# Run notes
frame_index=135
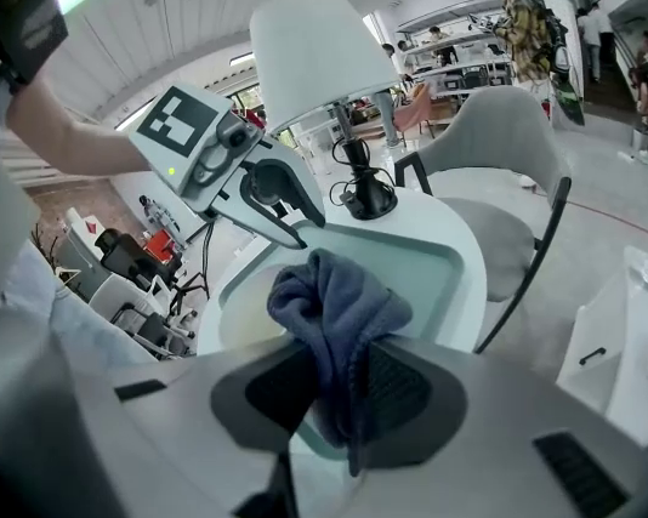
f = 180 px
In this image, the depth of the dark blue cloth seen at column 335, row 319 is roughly 9.8 centimeters.
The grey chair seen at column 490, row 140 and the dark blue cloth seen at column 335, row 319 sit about 71.1 centimeters from each other.
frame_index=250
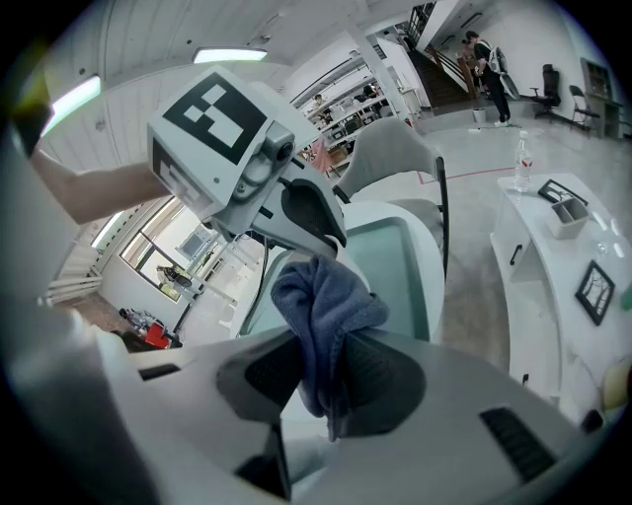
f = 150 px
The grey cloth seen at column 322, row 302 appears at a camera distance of 9.8 centimeters.
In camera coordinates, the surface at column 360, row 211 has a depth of 34.9 centimeters.
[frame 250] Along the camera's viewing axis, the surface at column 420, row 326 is 13.0 centimeters out.
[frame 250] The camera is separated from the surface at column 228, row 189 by 7.5 centimeters.
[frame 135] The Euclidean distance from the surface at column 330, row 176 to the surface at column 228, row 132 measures 266.1 centimeters.
